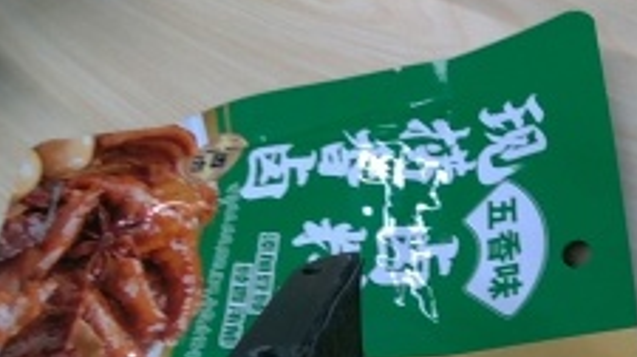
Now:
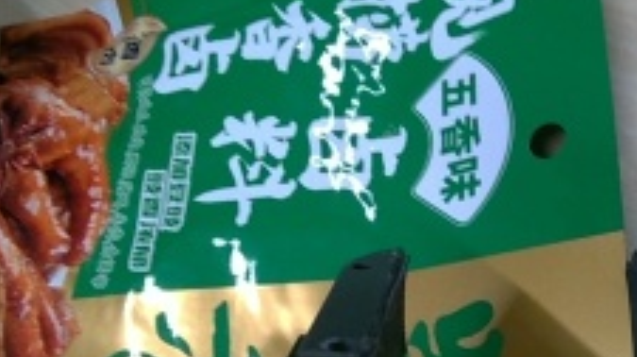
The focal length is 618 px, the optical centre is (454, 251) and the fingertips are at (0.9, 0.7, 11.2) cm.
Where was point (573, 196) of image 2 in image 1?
[597, 298]
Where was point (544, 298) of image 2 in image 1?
out of view
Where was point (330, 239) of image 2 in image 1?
[395, 326]
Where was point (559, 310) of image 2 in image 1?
out of view
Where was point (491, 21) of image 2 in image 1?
[527, 156]
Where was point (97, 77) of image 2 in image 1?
[189, 182]
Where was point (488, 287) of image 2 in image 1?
out of view
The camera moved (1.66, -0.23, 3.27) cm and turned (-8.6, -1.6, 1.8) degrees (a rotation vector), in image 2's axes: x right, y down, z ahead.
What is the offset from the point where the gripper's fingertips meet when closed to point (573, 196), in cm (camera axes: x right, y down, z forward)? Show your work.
Match in image 1: (597, 298)
Lens distortion: small
Corrected for the turn = (597, 298) rotated by (8.6, 1.6, -1.8) degrees = (615, 200)
Parallax in x = 615 - 573 = 42 px
Pixels from centre = 615 - 454 = 161 px
Depth = (focal length * move right - pixels from centre * move ahead) / parallax = (618 * 1.66 - 161 * 3.27) / 42 = (1025.88 - 526.47) / 42 = 499.41 / 42 = 11.9 cm
Right of the camera = (x - centre x) * depth / focal length = (573 - 454) * 11.9 / 618 = 2.3 cm
Down from the camera = (y - centre y) * depth / focal length = (196 - 251) * 11.9 / 618 = -1.1 cm
From the fingertips = (right, down, depth) - fingertips = (2.3, -1.1, 11.9) - (0.9, 0.7, 11.2) = (1.4, -1.8, 0.7) cm
Between the fingers? maybe
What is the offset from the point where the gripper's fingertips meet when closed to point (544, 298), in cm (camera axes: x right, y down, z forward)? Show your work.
Match in image 1: out of view, so can't triangulate
Depth ≈ 12.2 cm
Right of the camera = (x - centre x) * depth / focal length = (544 - 454) * 12.2 / 618 = 1.8 cm
Down from the camera = (y - centre y) * depth / focal length = (298 - 251) * 12.2 / 618 = 0.9 cm
From the fingertips = (right, down, depth) - fingertips = (1.8, 0.9, 12.2) - (0.9, 0.7, 11.2) = (0.9, 0.2, 1.0) cm
Between the fingers? maybe
